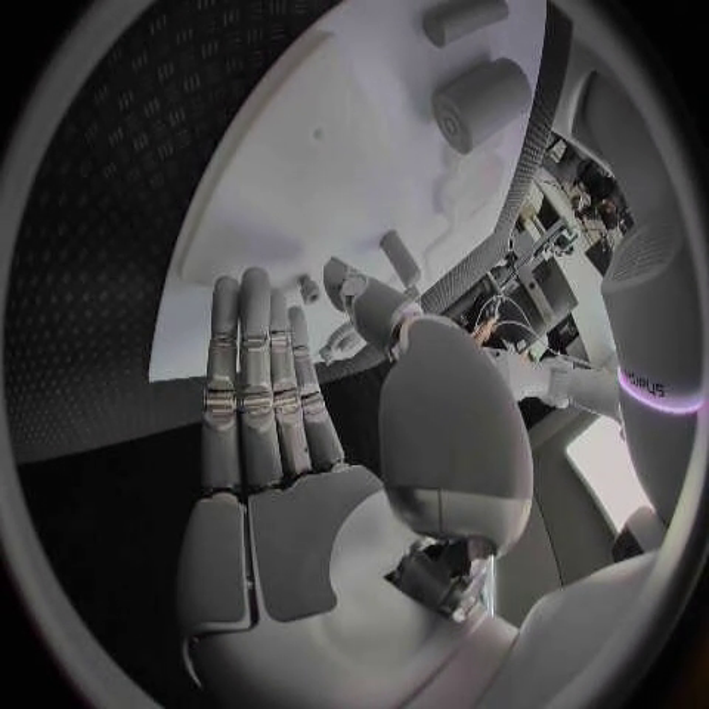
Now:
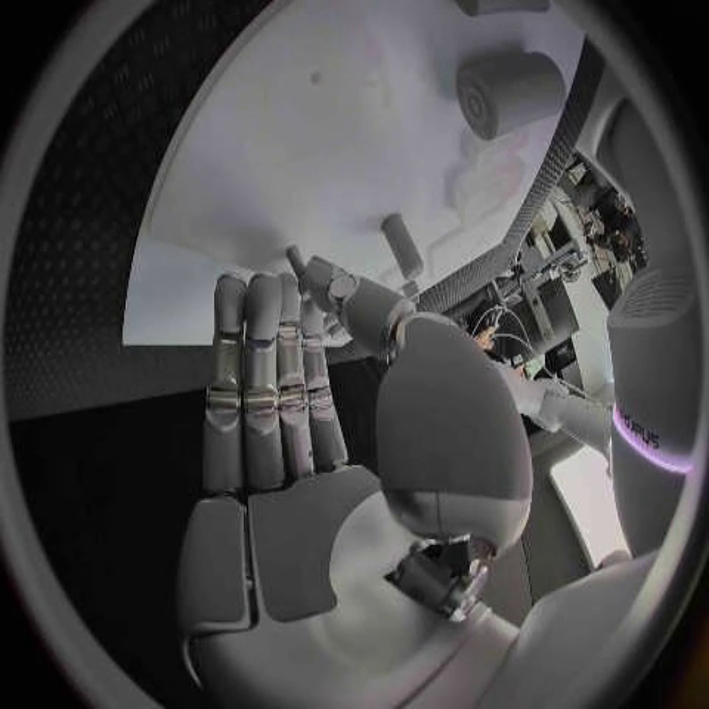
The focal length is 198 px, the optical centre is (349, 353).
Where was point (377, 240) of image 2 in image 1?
[377, 255]
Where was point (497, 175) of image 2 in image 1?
[478, 175]
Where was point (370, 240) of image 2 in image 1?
[371, 256]
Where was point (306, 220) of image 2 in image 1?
[316, 247]
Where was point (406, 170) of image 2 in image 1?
[398, 189]
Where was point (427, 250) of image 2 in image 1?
[423, 255]
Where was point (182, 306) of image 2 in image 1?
[205, 337]
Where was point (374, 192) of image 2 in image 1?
[372, 213]
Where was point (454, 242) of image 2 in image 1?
[446, 244]
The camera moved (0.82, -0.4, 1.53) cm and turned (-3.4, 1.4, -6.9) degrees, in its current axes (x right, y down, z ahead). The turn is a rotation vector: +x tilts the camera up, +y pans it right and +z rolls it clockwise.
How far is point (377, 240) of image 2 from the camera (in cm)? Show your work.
Same point in image 1: (377, 255)
Lens distortion: too large to triangulate
Estimated depth ~ 16.6 cm
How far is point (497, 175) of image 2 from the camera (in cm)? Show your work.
Same point in image 1: (478, 175)
Lens distortion: too large to triangulate
Estimated depth ~ 12.7 cm
